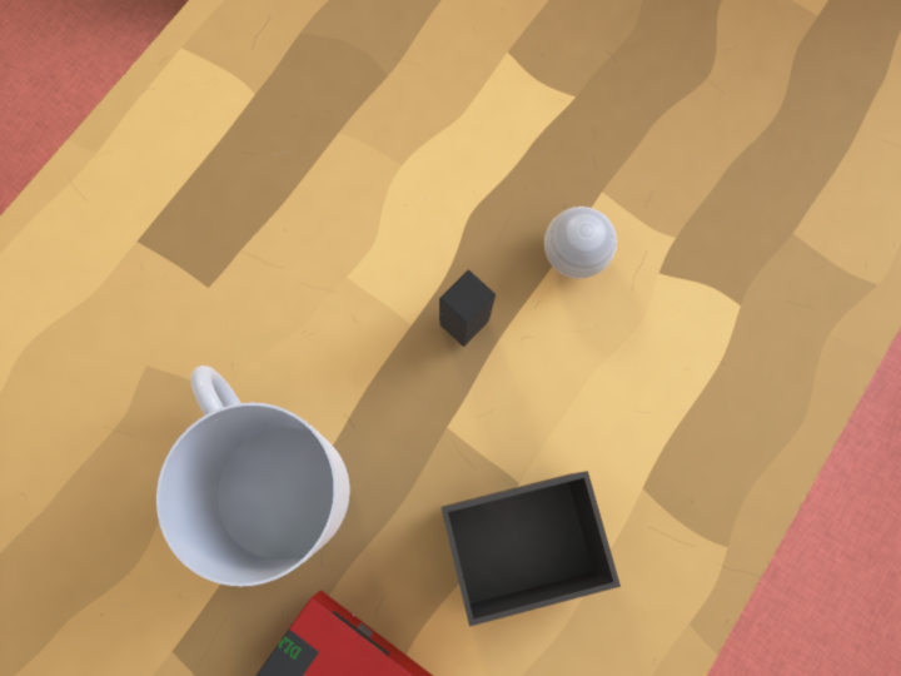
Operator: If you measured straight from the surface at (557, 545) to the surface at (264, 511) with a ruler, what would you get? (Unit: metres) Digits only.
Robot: 0.17
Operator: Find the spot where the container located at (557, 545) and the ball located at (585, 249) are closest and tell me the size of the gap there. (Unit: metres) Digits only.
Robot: 0.11
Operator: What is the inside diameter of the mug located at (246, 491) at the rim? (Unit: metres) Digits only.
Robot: 0.08
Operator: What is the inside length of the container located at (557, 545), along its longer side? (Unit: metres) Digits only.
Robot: 0.07
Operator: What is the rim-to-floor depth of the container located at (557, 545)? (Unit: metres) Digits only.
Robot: 0.05
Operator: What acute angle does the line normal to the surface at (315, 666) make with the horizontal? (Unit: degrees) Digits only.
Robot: 90
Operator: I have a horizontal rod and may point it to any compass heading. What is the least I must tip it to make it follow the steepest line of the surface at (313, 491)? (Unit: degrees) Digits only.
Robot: 0
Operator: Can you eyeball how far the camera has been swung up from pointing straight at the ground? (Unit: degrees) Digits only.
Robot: 12
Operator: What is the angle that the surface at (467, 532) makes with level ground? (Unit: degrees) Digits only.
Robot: 0
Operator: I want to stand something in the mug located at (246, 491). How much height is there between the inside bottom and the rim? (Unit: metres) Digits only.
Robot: 0.08
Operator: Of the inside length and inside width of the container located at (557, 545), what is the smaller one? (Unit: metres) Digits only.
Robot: 0.05
